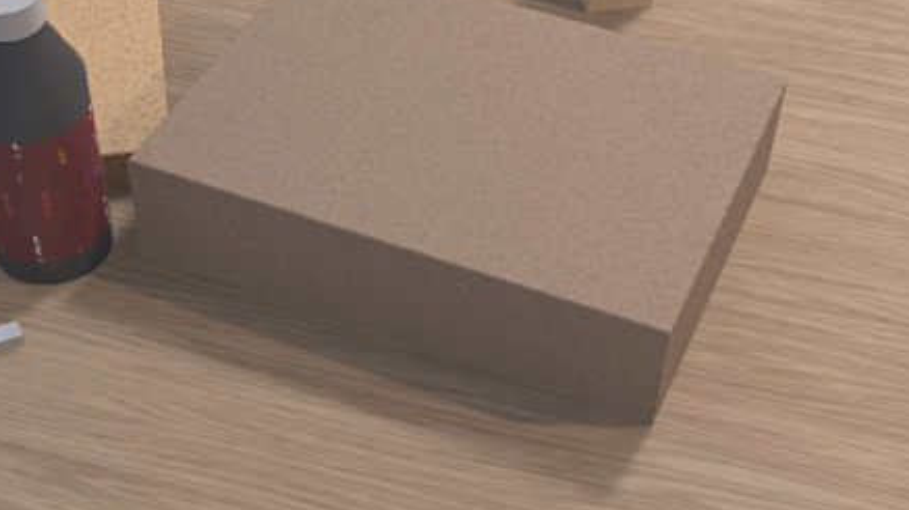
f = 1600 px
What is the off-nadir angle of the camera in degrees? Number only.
46

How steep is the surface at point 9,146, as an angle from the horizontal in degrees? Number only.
90

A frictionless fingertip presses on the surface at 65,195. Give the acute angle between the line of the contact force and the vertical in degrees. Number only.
90

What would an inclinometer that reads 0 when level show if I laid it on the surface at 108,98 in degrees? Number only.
0

